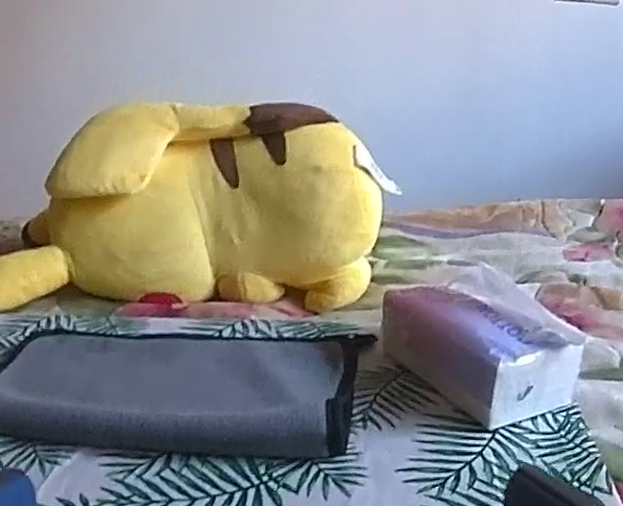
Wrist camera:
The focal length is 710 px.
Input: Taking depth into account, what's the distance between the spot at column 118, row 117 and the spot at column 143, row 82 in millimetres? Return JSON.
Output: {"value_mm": 1016}
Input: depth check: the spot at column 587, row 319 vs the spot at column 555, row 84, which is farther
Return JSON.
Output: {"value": "spot at column 555, row 84"}
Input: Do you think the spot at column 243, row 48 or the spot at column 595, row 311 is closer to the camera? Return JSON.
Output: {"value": "spot at column 595, row 311"}
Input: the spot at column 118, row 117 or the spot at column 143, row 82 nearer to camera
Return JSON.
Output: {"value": "spot at column 118, row 117"}
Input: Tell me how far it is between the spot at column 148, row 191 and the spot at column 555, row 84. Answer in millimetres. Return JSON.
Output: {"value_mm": 1179}
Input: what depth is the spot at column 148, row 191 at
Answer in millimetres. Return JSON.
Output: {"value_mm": 711}
